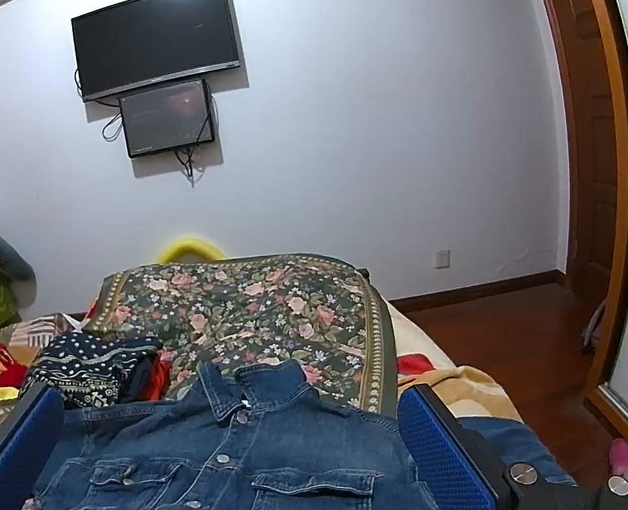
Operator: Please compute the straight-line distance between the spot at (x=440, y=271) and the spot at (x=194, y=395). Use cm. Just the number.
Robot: 168
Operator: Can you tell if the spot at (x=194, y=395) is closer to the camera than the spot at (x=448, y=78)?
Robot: Yes
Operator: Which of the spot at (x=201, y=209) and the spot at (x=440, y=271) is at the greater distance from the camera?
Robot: spot at (x=440, y=271)
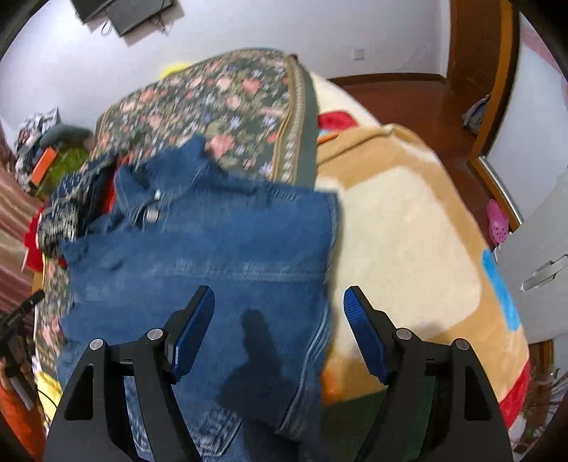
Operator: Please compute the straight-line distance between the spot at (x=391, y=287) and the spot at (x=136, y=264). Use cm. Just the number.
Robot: 29
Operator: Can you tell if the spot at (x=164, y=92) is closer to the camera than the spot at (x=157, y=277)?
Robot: No
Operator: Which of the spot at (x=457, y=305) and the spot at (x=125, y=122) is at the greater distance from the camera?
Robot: spot at (x=125, y=122)
